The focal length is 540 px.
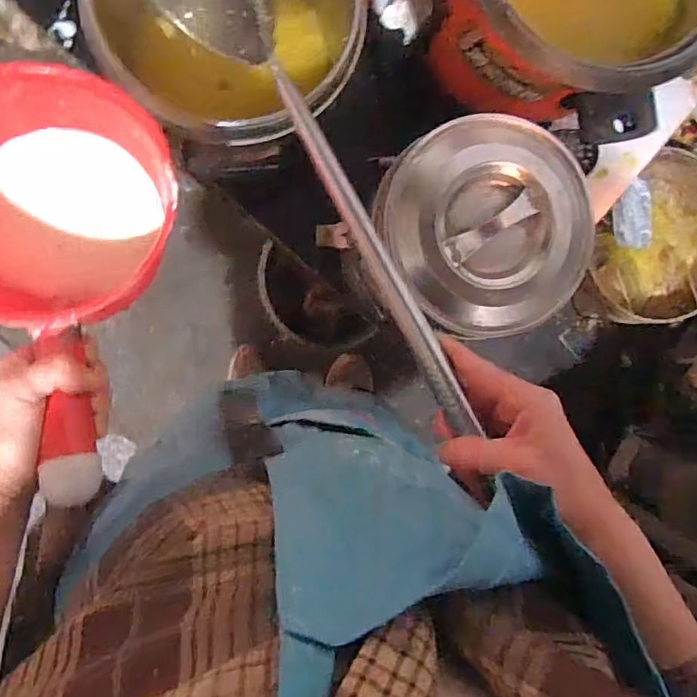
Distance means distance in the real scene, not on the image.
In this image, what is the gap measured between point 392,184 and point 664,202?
0.742 metres

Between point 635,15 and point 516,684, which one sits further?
point 635,15

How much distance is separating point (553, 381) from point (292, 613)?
122.7 centimetres

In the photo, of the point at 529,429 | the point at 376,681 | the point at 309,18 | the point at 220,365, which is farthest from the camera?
the point at 220,365

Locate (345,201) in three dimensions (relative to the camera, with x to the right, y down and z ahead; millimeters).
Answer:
(-3, -103, 367)

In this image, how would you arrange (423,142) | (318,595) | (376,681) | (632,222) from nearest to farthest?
(376,681), (318,595), (423,142), (632,222)

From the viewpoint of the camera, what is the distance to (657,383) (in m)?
1.233

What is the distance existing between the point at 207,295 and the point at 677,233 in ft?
3.039

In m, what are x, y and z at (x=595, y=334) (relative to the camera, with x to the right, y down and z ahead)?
(0.566, -0.037, 1.274)

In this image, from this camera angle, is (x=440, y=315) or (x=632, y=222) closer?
(x=440, y=315)

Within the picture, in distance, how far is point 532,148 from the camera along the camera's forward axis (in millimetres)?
522

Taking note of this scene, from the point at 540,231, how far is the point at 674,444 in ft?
3.037

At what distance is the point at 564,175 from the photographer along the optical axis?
53.4cm

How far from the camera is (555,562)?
0.782ft

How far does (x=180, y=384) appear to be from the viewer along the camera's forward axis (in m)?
1.182

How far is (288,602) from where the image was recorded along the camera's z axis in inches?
7.43

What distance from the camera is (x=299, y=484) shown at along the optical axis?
10.62 inches

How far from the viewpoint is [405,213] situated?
0.520m

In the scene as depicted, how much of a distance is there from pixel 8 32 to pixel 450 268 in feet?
3.329

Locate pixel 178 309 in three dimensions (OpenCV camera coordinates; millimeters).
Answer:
(-371, -88, 1154)

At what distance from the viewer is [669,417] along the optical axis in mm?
1232

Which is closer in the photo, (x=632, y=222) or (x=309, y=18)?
(x=309, y=18)

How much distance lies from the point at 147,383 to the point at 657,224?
1069mm
